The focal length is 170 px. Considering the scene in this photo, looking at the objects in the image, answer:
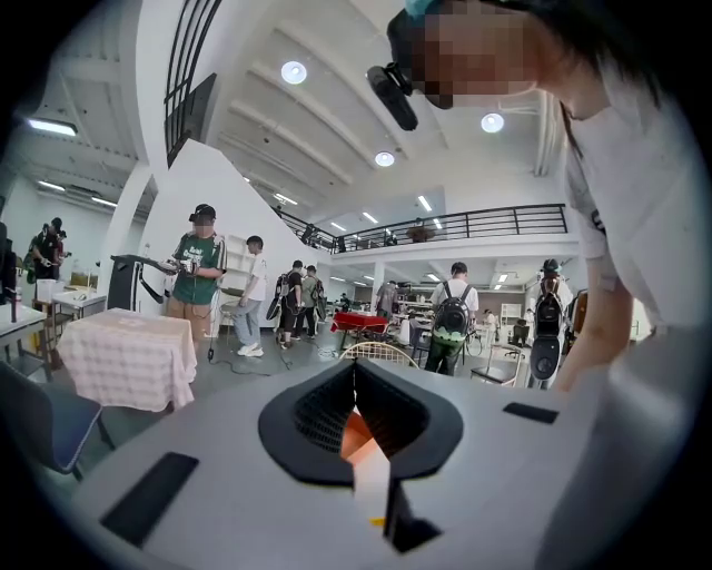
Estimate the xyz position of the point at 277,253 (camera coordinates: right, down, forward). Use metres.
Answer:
(-1.815, -0.662, 3.749)

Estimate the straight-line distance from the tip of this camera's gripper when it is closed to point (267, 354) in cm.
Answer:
285.6

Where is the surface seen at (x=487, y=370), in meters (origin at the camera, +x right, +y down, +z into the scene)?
(1.553, 1.037, 1.509)

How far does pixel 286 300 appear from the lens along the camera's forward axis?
301.1 cm

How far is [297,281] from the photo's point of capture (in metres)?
2.984

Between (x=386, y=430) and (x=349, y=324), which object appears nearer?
(x=386, y=430)

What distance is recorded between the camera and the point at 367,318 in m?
2.888

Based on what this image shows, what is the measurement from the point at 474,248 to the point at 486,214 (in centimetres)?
99.5

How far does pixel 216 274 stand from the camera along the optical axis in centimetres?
128.3

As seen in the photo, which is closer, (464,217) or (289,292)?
(289,292)

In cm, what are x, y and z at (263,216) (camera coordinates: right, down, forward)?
(-202.6, -144.1, 333.9)

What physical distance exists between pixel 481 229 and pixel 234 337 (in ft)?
20.054

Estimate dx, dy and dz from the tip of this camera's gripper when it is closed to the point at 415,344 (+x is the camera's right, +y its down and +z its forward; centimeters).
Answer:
(100.1, 99.2, 246.2)

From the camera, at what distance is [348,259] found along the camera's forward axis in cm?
597.5

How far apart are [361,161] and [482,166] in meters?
3.645

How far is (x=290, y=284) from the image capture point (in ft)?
9.822

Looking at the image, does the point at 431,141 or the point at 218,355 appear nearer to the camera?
the point at 218,355

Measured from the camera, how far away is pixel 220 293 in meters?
2.604

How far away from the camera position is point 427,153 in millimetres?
4172

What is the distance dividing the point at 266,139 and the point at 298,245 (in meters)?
3.426

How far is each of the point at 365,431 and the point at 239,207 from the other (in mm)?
3944

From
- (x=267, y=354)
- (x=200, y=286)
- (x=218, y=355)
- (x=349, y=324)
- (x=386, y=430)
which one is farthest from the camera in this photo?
(x=349, y=324)

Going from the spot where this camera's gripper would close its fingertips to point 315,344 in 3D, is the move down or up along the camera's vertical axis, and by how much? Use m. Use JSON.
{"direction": "down", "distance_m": 1.268}

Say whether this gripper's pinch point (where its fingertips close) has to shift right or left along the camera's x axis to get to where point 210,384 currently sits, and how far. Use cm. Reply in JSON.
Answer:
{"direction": "left", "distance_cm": 143.8}

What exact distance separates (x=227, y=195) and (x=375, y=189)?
13.902 ft

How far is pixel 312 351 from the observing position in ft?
9.462

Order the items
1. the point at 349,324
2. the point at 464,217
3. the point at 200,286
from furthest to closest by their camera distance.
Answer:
the point at 464,217 > the point at 349,324 > the point at 200,286
